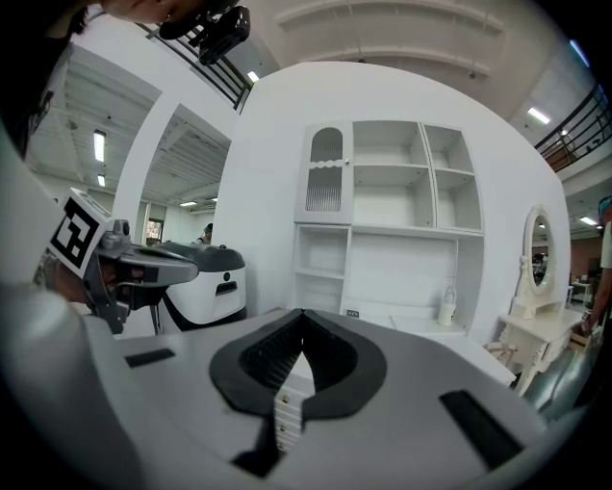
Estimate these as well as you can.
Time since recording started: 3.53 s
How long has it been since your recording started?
3.53 s
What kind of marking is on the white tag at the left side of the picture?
A black-and-white square fiducial pattern
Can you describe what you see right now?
Through a wide-angle view, I see my grey and black gripper in front of a white shelving unit against a white wall, with a white vanity table and oval mirror to the right and a white and black machine to the left.
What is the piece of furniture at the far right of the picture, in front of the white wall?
It is a white vanity table with an oval mirror.
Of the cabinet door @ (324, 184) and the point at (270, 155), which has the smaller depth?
cabinet door @ (324, 184)
